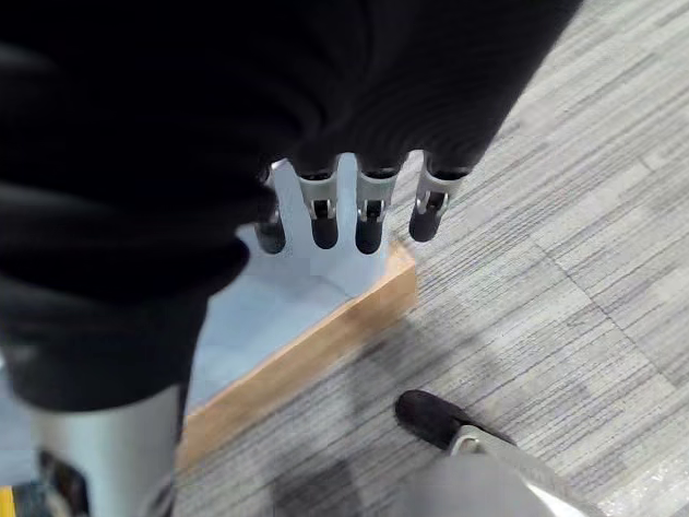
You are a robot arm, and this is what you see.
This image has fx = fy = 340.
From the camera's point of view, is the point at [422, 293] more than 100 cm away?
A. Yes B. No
B.
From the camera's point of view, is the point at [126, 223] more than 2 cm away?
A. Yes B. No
A.
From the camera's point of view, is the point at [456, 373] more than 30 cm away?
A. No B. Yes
B.
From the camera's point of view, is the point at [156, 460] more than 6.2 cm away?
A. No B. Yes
B.
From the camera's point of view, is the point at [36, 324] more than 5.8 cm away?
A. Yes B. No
A.
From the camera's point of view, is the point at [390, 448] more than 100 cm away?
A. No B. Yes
A.
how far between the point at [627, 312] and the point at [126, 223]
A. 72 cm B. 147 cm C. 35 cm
A.
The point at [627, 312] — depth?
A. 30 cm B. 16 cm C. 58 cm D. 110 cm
C.
